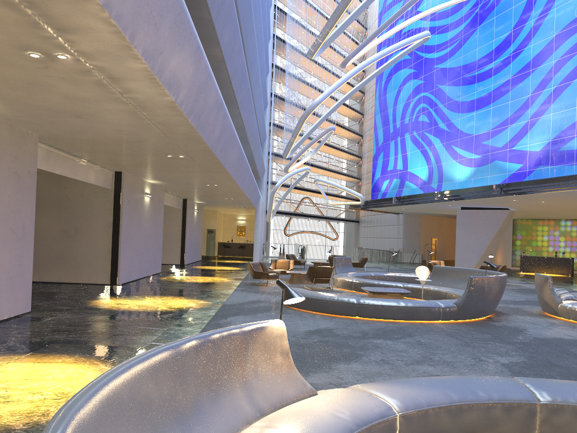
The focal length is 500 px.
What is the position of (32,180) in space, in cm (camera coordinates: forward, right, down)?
(953, -489, -101)

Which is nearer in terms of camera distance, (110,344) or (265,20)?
(110,344)

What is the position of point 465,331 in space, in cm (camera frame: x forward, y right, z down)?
(946, 335, 185)

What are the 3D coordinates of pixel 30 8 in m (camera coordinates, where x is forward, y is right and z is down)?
(4.14, -2.14, -1.86)

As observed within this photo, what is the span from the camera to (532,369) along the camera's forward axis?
671cm

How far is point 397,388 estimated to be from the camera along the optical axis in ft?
13.6

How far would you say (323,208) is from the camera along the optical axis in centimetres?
5249

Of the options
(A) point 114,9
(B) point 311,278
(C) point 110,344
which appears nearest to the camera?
(A) point 114,9

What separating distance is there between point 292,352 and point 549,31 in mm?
24306

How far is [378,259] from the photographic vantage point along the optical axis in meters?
52.1

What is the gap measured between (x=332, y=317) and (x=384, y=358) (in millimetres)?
3502

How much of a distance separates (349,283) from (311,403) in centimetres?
1232

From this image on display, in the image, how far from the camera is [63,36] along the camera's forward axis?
471cm

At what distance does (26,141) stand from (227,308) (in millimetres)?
5214

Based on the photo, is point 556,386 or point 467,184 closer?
point 556,386

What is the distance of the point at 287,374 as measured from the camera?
3.87m

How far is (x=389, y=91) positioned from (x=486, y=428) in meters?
37.7

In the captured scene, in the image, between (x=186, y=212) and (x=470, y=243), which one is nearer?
(x=186, y=212)

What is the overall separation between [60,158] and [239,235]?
31.3 metres

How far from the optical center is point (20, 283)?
9.24 meters

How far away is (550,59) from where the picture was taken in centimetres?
2422

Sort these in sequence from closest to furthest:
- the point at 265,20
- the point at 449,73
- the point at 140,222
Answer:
the point at 140,222 < the point at 265,20 < the point at 449,73

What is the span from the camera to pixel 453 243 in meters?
51.3
